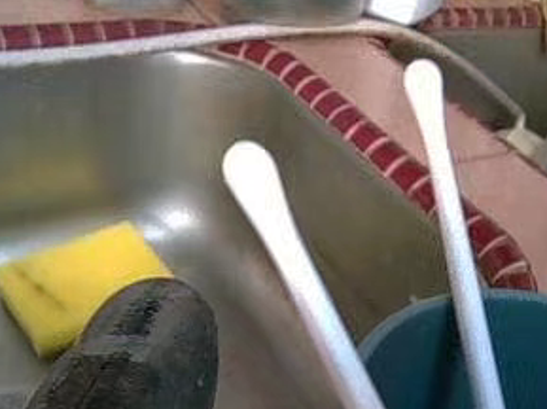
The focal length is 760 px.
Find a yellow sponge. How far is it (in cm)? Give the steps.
Position in the image: (86, 284)
Endpoints: (14, 320), (142, 232)
Apparent size = sqrt((142 - 14)**2 + (320 - 232)**2) = 155 px
Actual size ~ 10.0 cm
Distance from the camera = focal length * actual size / apparent size = 760 * 10.0 / 155 = 49.0 cm
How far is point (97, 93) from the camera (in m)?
0.470
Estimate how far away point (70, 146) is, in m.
0.484
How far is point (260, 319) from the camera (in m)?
0.503
